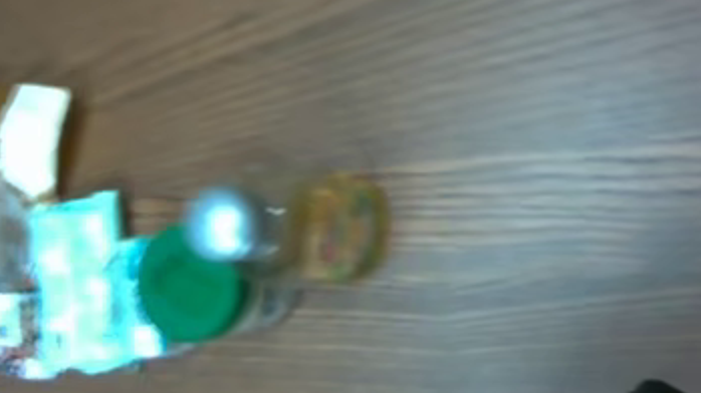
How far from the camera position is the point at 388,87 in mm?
409

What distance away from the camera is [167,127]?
46.4cm

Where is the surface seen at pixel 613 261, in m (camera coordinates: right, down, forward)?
(0.142, 0.035, 0.359)

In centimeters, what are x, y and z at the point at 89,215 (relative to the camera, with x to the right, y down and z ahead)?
(-18.4, 1.3, 45.2)

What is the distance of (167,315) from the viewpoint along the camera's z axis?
35.5 centimetres

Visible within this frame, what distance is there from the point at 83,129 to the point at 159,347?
0.624 ft

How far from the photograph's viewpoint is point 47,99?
46.5 centimetres

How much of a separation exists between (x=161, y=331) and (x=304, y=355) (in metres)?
0.10

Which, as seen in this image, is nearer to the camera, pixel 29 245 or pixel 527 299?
pixel 527 299

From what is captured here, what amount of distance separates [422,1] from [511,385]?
235 mm

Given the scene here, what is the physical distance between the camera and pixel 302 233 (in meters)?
0.29

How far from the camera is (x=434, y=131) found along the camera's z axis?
0.40 meters

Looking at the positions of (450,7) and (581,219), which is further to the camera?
(450,7)

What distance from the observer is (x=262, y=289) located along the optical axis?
0.37m

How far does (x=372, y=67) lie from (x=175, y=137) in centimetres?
15.3

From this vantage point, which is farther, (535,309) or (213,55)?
(213,55)

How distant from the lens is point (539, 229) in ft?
1.22

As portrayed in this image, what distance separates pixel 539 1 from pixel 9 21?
425 mm

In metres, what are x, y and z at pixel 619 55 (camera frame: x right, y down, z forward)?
(0.149, -0.079, 0.364)

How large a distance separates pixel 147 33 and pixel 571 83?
0.991 ft

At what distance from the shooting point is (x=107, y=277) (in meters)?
0.45

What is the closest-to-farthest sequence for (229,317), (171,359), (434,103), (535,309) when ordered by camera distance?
1. (229,317)
2. (535,309)
3. (434,103)
4. (171,359)

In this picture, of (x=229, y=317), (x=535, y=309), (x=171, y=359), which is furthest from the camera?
(x=171, y=359)
